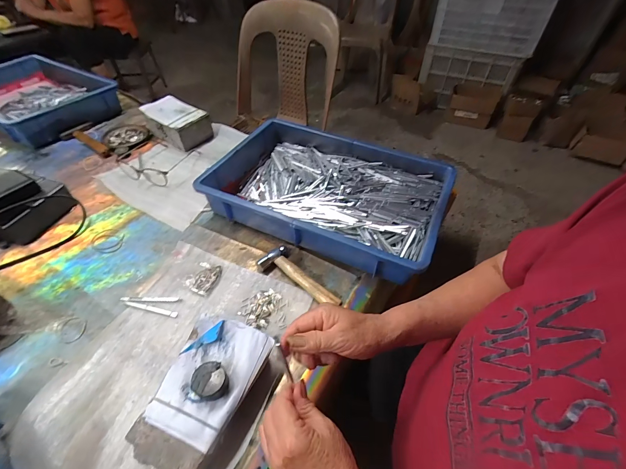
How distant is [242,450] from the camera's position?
0.337 metres

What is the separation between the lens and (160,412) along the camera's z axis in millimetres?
327

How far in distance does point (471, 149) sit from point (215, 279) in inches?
57.50

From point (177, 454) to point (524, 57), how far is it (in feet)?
5.935

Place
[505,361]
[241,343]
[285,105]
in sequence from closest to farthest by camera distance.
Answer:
[505,361] → [241,343] → [285,105]

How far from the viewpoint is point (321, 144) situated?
0.687m

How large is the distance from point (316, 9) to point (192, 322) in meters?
0.864

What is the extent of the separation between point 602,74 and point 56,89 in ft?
7.364

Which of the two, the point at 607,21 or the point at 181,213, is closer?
the point at 181,213

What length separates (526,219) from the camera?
125.3cm

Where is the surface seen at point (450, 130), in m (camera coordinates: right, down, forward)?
(0.706, -0.531, 1.557)

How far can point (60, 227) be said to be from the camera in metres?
0.560

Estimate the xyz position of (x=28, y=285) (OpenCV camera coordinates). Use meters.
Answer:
(-0.453, 0.082, 0.474)

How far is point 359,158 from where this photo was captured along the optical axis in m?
0.649

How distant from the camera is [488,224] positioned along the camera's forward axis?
125.3 centimetres

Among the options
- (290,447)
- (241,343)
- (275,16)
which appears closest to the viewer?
(290,447)

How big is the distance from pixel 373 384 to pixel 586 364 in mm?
347

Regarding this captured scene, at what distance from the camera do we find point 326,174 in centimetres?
63.1

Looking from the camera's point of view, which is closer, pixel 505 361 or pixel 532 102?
pixel 505 361

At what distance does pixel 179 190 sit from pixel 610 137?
1.770m

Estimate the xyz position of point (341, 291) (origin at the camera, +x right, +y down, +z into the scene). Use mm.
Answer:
(46, 94, 488)

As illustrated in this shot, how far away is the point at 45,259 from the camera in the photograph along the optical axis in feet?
1.685

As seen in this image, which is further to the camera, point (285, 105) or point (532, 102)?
point (532, 102)
